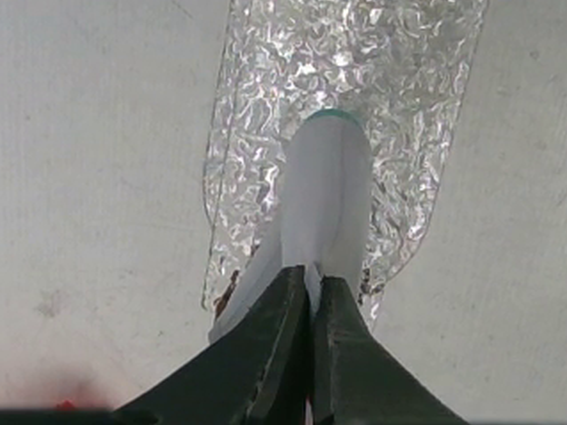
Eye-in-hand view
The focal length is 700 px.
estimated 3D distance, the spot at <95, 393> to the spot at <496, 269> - 24.4 cm
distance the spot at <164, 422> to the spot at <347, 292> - 6.0 cm
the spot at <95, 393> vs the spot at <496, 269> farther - the spot at <95, 393>
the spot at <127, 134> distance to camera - 36.8 cm
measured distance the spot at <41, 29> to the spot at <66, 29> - 1.3 cm
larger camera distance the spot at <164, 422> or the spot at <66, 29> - the spot at <66, 29>
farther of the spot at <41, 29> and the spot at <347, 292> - the spot at <41, 29>
